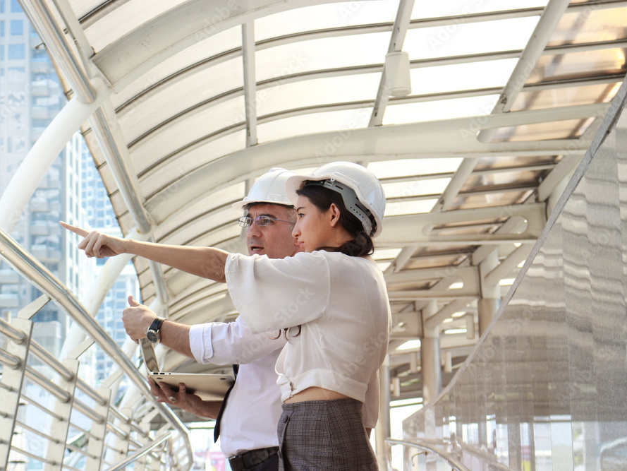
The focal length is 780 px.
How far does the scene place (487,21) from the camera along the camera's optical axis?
28.7 ft

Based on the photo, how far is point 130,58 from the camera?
7185 mm

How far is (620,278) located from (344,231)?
2.79 feet

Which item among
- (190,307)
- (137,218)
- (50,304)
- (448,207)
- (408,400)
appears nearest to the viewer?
(50,304)

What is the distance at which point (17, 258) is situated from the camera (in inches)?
113

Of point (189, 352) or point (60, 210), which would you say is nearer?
point (189, 352)

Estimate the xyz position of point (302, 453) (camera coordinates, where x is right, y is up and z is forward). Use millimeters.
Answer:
(-31, -603, 2162)

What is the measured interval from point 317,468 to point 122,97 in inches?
280

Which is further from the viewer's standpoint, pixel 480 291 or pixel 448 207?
pixel 480 291

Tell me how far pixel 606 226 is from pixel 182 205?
903 cm

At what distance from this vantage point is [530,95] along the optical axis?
10.5 meters

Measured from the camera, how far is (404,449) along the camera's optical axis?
7.51m

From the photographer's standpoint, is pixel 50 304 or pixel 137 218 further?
pixel 137 218

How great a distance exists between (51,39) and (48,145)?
43.5 inches

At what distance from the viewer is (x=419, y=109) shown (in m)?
11.0

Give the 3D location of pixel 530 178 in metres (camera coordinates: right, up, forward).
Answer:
(3.95, 1.04, 14.24)

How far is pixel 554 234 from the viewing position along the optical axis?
2609mm

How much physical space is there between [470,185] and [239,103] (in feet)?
18.1

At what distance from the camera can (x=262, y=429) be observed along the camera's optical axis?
2.87m

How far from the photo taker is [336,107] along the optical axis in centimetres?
1053

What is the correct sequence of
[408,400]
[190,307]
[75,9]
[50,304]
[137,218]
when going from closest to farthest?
[50,304] < [75,9] < [137,218] < [190,307] < [408,400]

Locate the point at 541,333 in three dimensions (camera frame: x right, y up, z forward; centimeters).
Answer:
(82, -35, 283)

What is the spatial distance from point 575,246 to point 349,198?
2.28 feet
